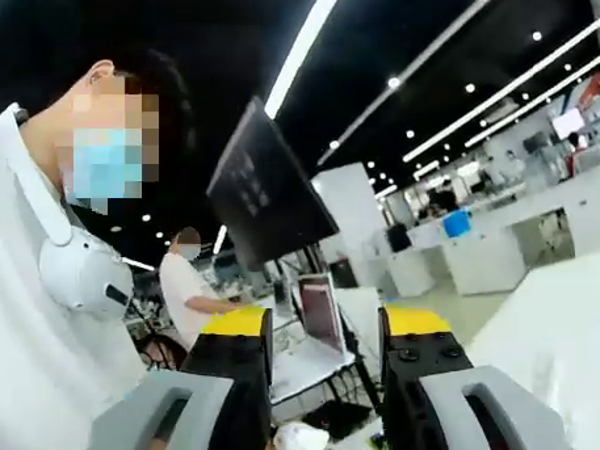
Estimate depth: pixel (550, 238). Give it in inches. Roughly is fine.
I'd estimate 104 inches.
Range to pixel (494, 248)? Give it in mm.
Close to 2384 millimeters.
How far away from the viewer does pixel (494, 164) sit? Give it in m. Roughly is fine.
It's 4.68 meters away.
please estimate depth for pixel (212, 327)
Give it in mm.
Somewhere near 95 millimeters.
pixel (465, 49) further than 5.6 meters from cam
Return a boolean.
false
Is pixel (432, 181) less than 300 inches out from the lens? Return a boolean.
true
